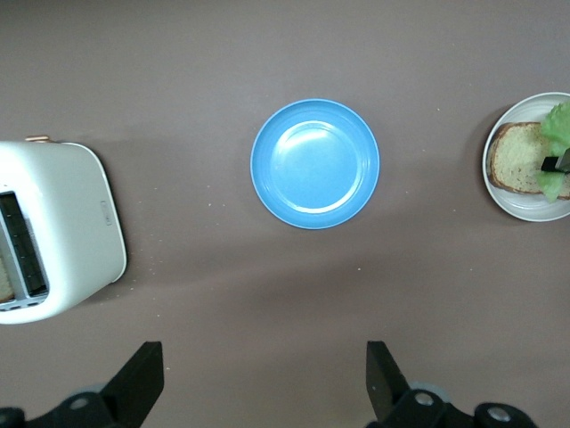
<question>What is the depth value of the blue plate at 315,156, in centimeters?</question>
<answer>54.5 cm.</answer>
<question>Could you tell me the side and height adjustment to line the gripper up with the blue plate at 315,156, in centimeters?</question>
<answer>Right 5.3 cm, up 12.5 cm.</answer>
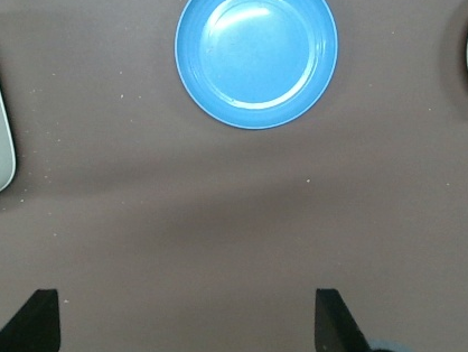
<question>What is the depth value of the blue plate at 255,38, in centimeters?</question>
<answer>54.2 cm.</answer>
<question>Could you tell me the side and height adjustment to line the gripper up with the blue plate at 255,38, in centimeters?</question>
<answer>Right 5.9 cm, up 14.7 cm.</answer>
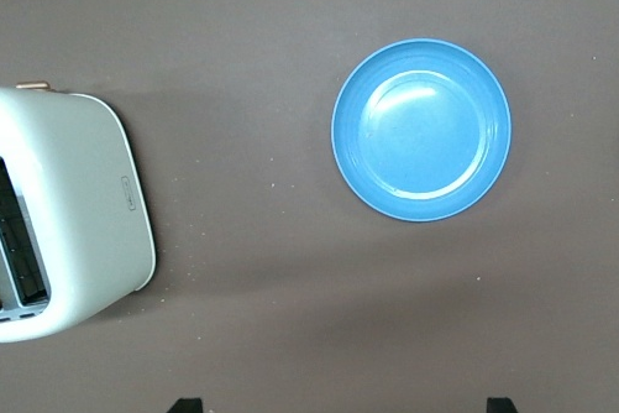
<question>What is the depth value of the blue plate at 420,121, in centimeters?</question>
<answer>54.2 cm.</answer>
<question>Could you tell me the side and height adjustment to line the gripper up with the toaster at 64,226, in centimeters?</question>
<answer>Left 26.2 cm, up 4.0 cm.</answer>
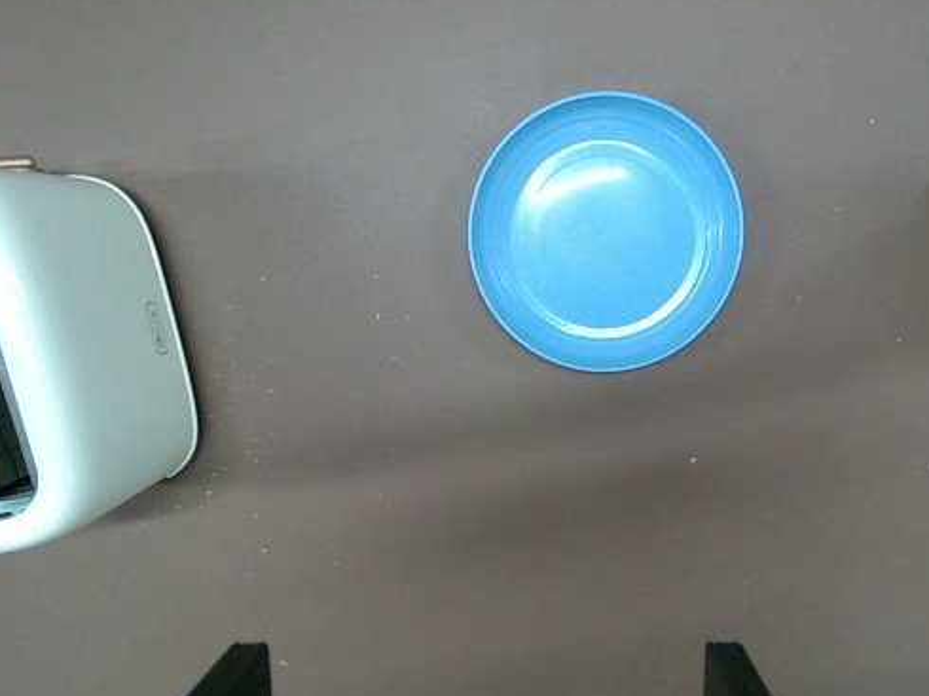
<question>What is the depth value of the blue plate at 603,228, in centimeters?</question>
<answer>54.3 cm.</answer>
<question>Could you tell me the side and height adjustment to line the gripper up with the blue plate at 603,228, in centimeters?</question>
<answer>Right 5.9 cm, up 14.0 cm.</answer>
